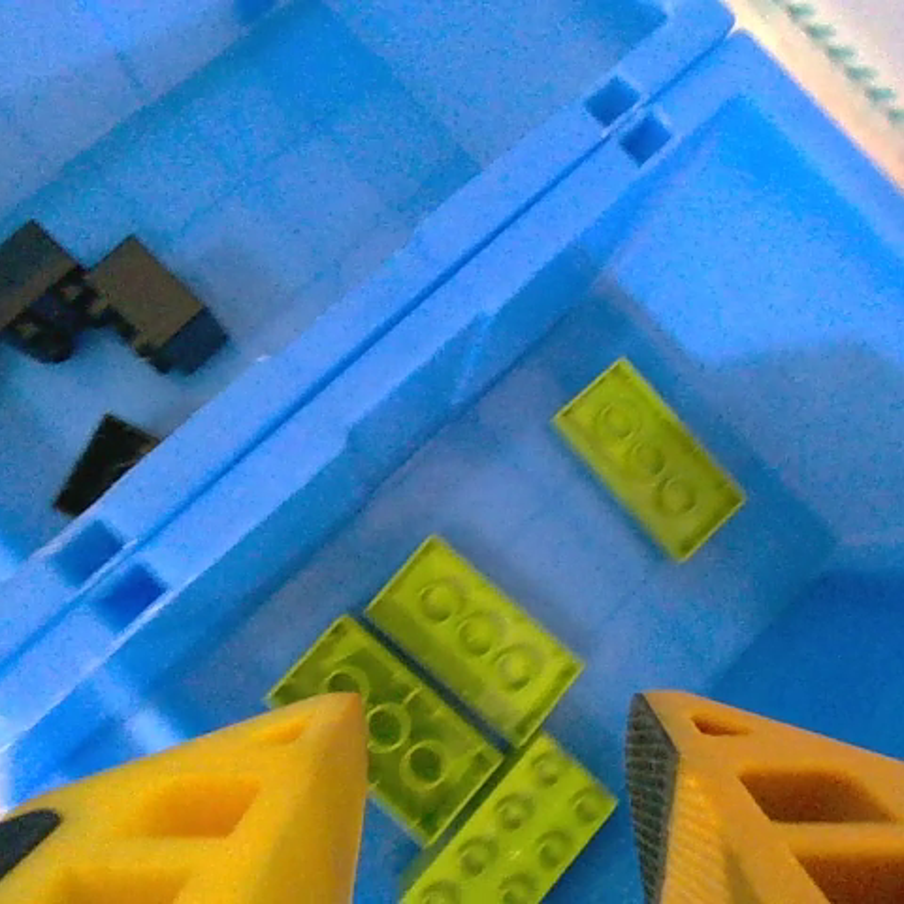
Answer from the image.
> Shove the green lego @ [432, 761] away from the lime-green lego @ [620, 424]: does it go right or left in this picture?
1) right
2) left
2
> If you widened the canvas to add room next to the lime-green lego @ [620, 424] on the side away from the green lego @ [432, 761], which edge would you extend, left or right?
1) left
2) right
2
